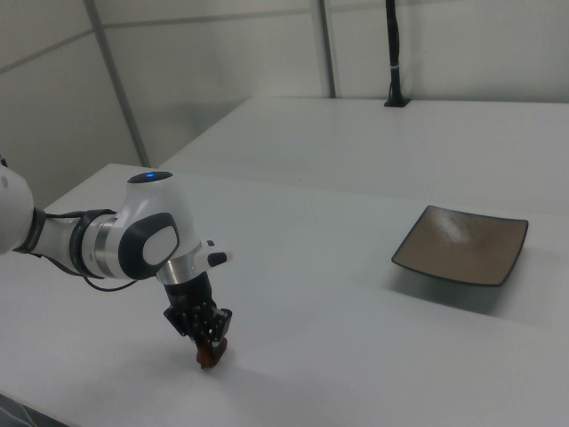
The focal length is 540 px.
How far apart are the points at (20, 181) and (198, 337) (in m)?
0.475
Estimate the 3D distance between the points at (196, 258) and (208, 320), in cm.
12.9
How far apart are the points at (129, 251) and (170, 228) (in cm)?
7.7
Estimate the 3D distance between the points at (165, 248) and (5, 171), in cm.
26.0
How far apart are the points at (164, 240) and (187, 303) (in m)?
0.153
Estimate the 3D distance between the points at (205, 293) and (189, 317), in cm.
6.8
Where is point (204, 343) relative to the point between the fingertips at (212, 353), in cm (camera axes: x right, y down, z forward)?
-1.4, -1.7, 0.4
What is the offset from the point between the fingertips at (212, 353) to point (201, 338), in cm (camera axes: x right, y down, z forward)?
-1.9, -2.9, -0.6
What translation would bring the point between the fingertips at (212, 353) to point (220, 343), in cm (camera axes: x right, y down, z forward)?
1.7, -2.3, -2.2
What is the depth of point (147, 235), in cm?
76.3
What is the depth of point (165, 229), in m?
0.795
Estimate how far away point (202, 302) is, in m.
0.906
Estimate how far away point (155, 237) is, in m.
0.777
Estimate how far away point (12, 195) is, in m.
0.585
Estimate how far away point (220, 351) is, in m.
0.967
